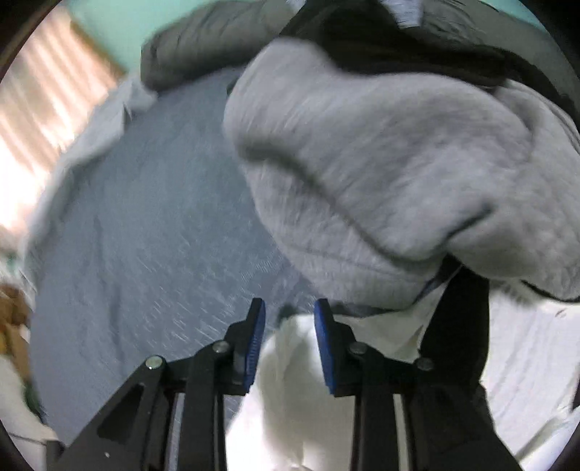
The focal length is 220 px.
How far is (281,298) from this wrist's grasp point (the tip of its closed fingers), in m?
0.05

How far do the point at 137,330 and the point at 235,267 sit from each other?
0.477 ft

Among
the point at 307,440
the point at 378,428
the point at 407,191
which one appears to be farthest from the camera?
the point at 307,440

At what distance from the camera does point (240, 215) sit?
8.50 inches

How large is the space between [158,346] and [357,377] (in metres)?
0.20

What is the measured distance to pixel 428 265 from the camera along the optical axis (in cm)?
11.4

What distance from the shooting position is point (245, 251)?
19.9cm

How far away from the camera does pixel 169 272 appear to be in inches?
8.51

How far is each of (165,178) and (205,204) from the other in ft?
0.43

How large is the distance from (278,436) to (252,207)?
0.21 m

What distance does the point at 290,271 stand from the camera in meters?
0.18

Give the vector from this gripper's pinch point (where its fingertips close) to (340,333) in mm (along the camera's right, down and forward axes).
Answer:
(24, 5, -27)

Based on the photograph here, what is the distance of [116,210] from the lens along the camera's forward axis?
0.33m

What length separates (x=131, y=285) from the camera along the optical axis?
0.23 metres

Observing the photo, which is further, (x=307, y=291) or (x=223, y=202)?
(x=223, y=202)

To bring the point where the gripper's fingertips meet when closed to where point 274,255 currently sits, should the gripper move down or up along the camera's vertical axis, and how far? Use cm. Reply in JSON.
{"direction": "up", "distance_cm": 3.1}

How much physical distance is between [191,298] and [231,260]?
54 millimetres

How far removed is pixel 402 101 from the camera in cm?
5.7

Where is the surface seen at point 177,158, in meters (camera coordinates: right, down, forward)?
(-0.187, -0.150, 0.318)

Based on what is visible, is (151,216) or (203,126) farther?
(203,126)

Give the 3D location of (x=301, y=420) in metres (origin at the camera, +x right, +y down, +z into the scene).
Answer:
(0.008, 0.125, 0.128)

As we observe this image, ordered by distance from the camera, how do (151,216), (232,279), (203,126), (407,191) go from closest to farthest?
1. (407,191)
2. (232,279)
3. (151,216)
4. (203,126)

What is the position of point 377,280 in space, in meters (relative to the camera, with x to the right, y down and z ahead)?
(0.052, 0.019, 0.125)

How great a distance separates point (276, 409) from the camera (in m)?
0.14

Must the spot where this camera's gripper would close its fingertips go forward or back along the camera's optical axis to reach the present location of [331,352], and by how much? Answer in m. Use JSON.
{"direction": "back", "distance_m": 0.040}

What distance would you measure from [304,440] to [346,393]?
9.6 centimetres

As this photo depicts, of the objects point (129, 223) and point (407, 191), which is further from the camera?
point (129, 223)
